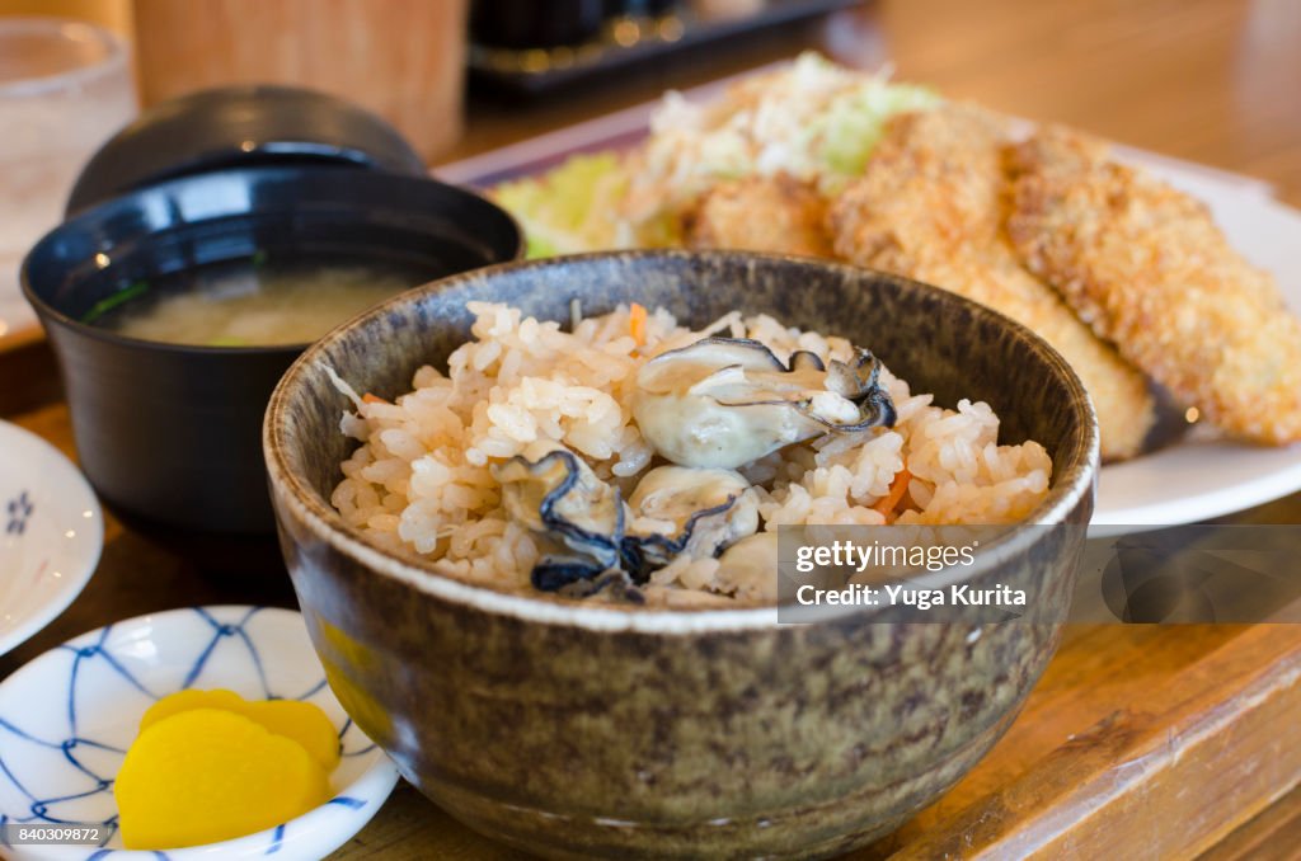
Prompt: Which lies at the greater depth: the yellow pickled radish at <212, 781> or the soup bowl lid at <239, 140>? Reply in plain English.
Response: For the yellow pickled radish at <212, 781> versus the soup bowl lid at <239, 140>, the deeper object is the soup bowl lid.

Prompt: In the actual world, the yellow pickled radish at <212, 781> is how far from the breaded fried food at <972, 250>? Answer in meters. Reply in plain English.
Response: distance from the yellow pickled radish at <212, 781> to the breaded fried food at <972, 250> is roughly 0.215m

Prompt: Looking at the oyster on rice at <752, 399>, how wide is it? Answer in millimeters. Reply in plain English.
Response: Side to side, the width of the oyster on rice at <752, 399> is about 19mm.

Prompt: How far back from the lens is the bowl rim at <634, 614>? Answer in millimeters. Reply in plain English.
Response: Measured from the camera, the bowl rim at <634, 614> is 281mm away.

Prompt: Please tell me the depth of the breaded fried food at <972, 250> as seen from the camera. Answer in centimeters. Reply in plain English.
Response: The estimated depth of the breaded fried food at <972, 250> from the camera is 45.9cm.

